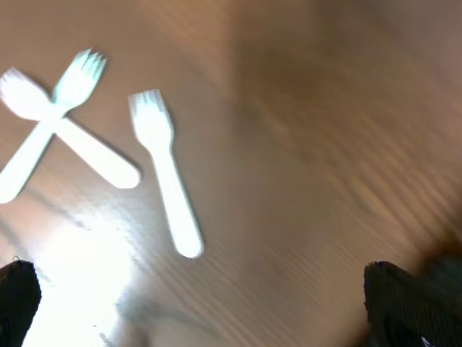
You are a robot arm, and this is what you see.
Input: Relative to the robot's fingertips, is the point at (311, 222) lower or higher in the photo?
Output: Higher
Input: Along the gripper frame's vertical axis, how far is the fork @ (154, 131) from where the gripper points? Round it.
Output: Down by 4 centimeters
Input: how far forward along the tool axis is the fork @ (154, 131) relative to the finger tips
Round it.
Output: Around 23 centimeters
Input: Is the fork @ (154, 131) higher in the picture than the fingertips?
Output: Yes
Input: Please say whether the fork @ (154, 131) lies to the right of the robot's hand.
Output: No
